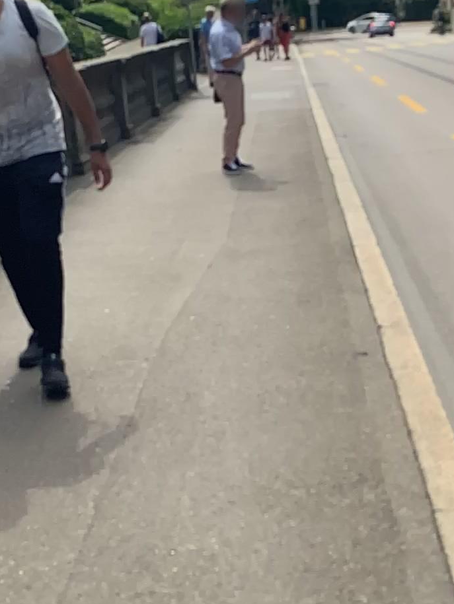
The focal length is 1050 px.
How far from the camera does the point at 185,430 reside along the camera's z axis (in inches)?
149

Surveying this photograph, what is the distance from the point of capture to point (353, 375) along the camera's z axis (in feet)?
13.7

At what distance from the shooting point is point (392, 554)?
2870mm

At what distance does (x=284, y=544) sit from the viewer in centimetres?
297

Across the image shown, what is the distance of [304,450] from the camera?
355cm

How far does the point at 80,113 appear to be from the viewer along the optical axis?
13.8ft

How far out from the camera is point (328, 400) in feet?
13.0

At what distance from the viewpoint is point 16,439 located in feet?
12.4

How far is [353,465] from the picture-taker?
3419 mm
